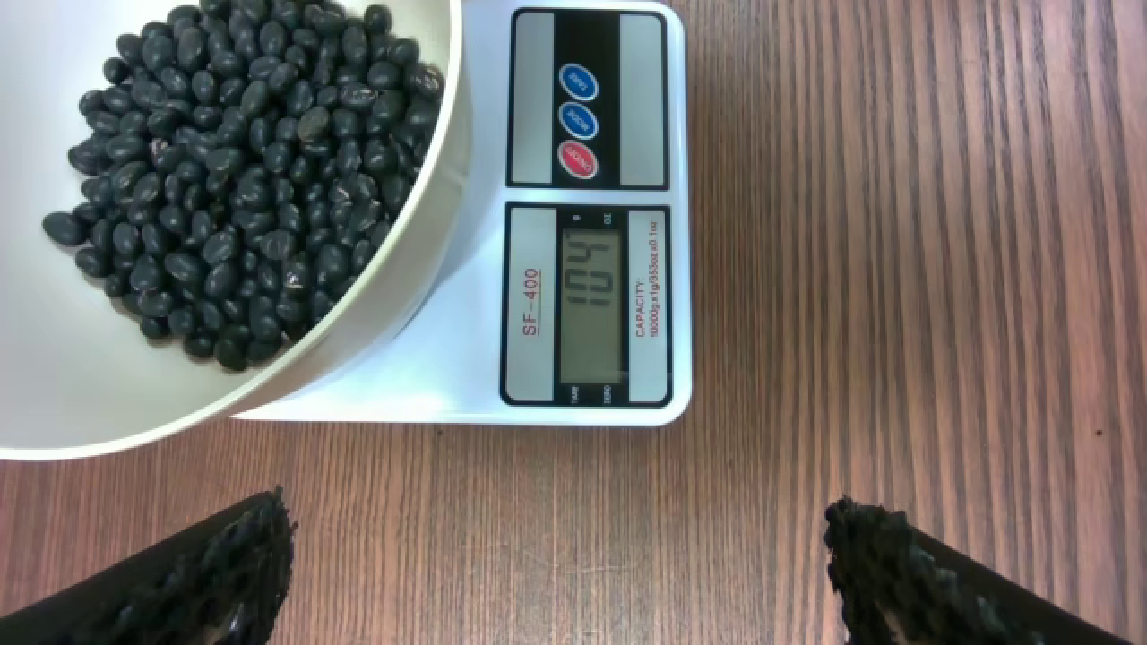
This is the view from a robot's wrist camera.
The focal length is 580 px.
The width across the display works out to twenty millimetres.
